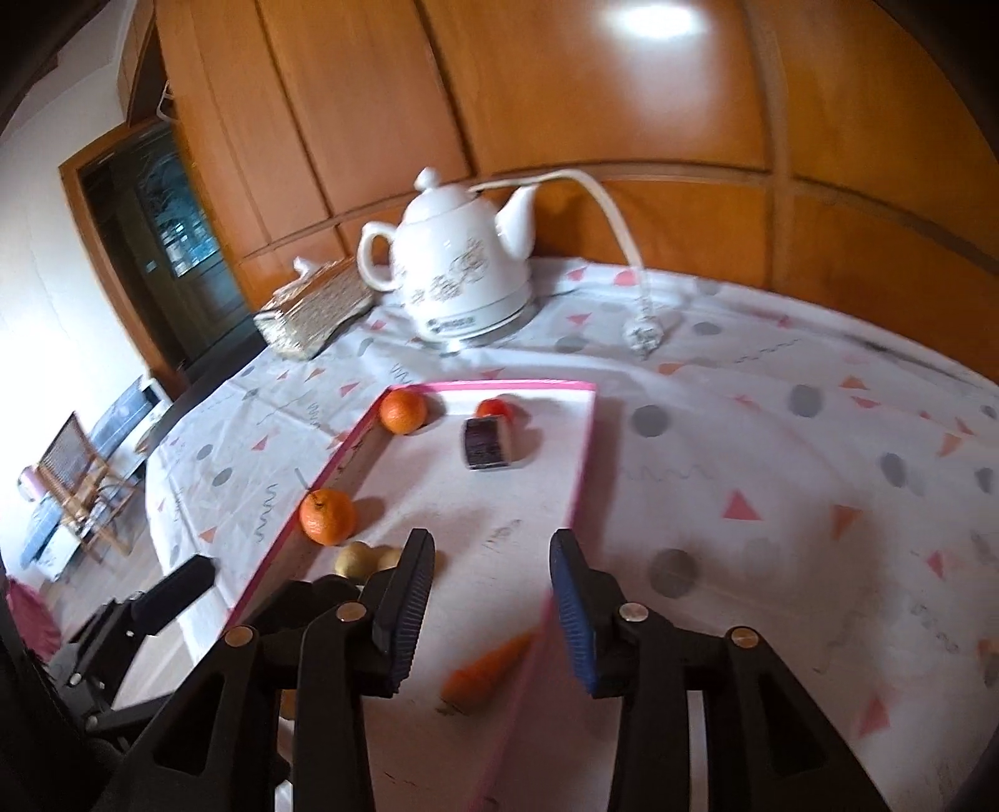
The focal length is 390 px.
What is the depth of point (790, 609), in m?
0.14
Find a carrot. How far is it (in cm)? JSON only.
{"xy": [476, 681], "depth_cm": 14.9}
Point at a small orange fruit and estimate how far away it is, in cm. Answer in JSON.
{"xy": [404, 407], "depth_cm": 30.4}
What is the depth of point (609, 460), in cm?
24.7
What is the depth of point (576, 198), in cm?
38.5
